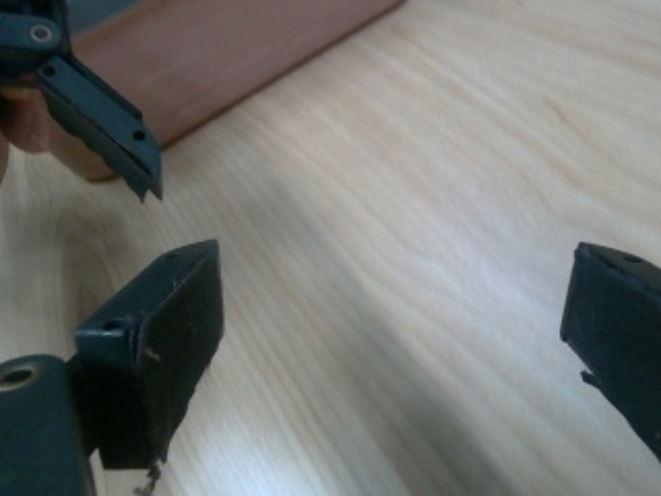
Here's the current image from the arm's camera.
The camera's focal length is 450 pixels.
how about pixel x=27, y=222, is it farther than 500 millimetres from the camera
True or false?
False.
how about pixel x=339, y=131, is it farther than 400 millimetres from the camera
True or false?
False.
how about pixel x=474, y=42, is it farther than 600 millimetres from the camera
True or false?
False.
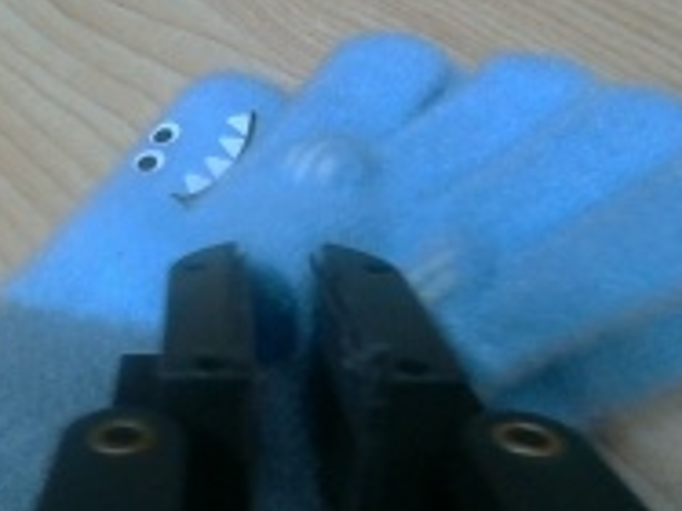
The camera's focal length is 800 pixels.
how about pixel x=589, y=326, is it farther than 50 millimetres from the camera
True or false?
True.
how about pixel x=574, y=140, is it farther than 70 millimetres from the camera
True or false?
True.
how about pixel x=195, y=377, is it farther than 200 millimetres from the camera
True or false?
False.
